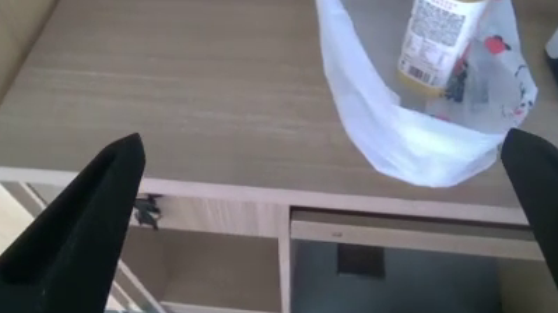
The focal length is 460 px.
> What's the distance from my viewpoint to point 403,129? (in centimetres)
37.4 cm
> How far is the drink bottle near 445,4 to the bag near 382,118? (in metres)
0.126 m
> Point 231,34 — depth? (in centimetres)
56.2 cm
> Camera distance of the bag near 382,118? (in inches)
15.1 in
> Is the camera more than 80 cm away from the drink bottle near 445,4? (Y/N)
N
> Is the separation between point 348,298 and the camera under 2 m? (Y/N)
Y
